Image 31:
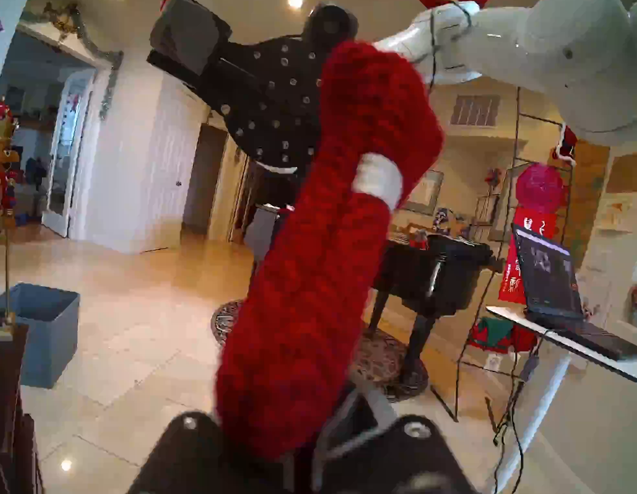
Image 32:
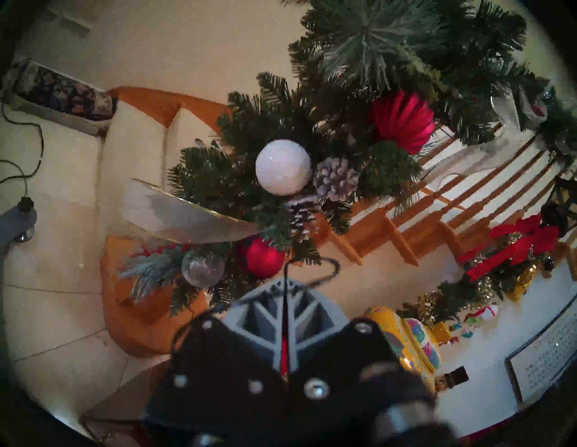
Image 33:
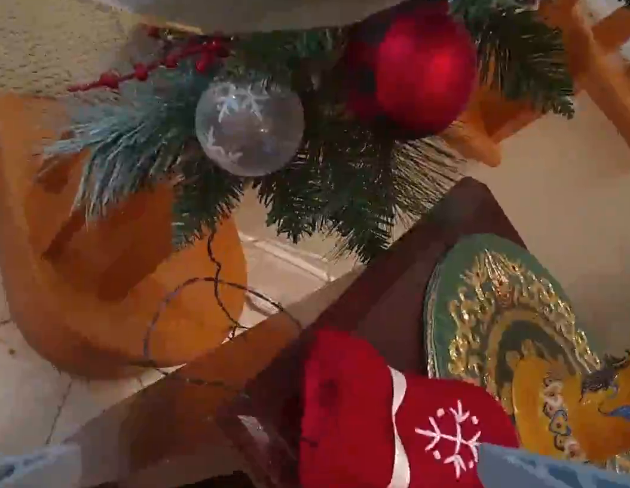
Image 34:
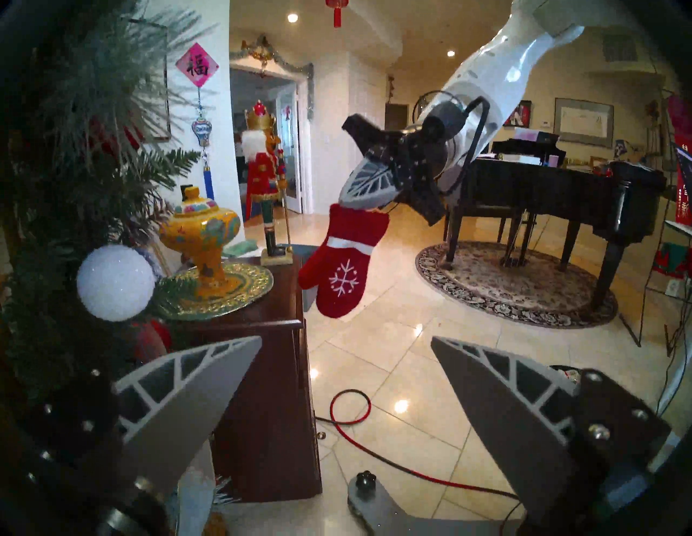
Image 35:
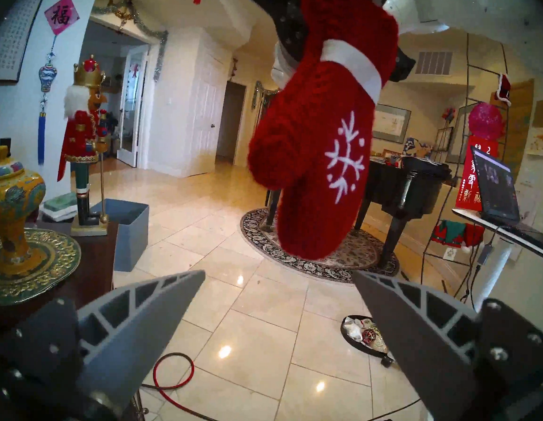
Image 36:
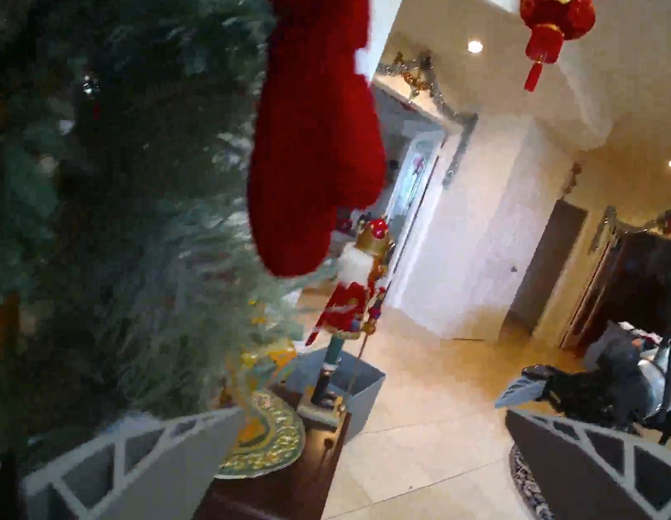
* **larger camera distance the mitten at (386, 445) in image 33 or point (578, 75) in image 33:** Point (578, 75) in image 33.
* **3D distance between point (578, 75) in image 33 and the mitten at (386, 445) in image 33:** 0.7 m.
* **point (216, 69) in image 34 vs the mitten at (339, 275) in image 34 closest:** The mitten at (339, 275) in image 34.
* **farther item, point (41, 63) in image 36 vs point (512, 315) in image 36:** Point (512, 315) in image 36.
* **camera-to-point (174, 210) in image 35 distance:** 2.4 m.
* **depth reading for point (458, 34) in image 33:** 0.3 m.
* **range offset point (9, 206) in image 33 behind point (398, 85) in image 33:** 0.4 m.
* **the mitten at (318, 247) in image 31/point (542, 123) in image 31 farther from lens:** Point (542, 123) in image 31.
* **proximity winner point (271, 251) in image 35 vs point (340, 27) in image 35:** Point (340, 27) in image 35.
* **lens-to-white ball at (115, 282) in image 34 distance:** 0.2 m.
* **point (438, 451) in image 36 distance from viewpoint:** 1.9 m.
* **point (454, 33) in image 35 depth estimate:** 2.1 m.
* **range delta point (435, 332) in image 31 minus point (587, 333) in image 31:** 2.6 m.
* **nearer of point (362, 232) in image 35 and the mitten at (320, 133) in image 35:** The mitten at (320, 133) in image 35.
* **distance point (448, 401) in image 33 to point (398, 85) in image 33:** 0.2 m.
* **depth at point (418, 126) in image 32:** 0.2 m.
